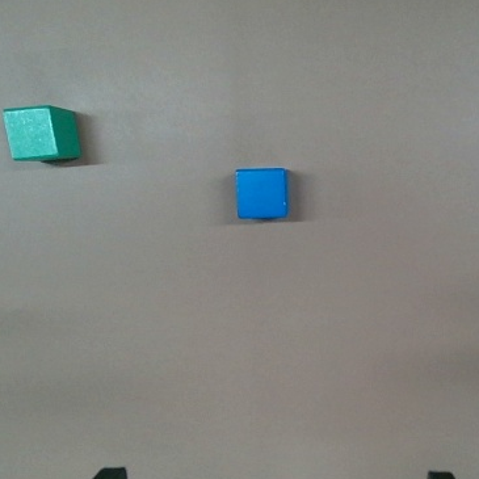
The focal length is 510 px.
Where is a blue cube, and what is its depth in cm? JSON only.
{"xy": [263, 185], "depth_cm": 50.6}
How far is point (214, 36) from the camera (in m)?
0.52
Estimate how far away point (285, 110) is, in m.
0.53
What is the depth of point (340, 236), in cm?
56.3
